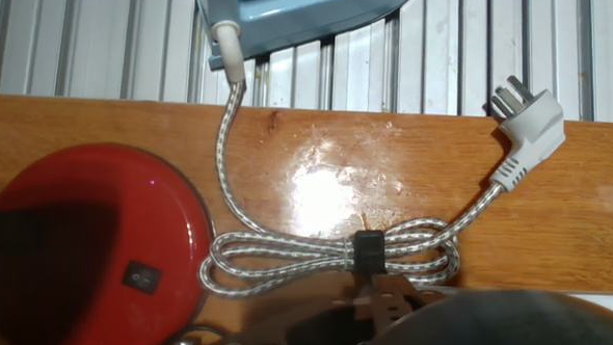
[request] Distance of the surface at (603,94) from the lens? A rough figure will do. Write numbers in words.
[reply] thirty-three centimetres
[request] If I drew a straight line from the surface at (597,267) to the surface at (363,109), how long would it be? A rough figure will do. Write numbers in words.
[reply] nineteen centimetres
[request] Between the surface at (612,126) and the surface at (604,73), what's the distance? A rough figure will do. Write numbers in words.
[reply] four centimetres
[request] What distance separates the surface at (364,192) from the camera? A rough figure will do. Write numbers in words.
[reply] thirty-one centimetres
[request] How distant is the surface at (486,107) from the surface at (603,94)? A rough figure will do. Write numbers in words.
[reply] eight centimetres
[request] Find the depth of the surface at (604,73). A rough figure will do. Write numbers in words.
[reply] thirty-three centimetres
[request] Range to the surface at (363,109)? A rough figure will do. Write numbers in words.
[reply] thirty-three centimetres
